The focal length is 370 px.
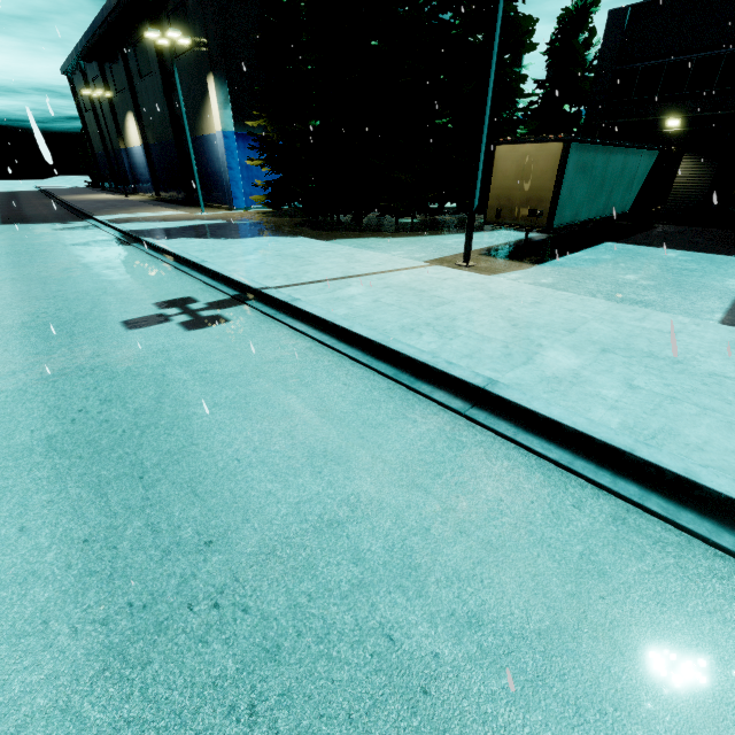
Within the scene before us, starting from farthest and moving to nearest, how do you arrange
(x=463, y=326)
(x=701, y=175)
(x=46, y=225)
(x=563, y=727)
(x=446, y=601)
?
(x=46, y=225) > (x=701, y=175) > (x=463, y=326) > (x=446, y=601) > (x=563, y=727)

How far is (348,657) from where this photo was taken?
244 centimetres

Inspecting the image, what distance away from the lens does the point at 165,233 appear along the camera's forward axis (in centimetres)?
1712

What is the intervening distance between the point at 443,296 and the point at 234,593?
23.5ft

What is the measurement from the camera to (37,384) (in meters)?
5.59

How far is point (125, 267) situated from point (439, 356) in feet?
38.9

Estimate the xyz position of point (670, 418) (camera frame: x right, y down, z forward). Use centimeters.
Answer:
(356, 60, 432)

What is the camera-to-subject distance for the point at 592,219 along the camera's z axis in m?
13.2

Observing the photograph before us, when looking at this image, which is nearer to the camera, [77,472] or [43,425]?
[77,472]

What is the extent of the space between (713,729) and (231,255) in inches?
546

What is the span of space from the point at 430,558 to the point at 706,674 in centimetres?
183

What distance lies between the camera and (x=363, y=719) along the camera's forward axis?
2166 millimetres

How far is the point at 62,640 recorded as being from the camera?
254 centimetres

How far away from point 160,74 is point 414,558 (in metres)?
41.4

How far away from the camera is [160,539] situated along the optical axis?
323 cm

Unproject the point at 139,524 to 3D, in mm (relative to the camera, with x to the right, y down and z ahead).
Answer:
(-2089, 1436, 3367)

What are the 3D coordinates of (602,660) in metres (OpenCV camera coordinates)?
(1.55, 1.93, 2.42)

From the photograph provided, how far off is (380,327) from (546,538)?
445 centimetres

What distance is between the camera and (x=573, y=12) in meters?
22.1

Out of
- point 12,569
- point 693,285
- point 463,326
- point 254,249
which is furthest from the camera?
point 254,249

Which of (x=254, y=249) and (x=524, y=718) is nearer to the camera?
(x=524, y=718)

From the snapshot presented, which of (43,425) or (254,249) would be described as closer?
(43,425)

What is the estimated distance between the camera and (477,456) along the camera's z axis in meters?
4.15
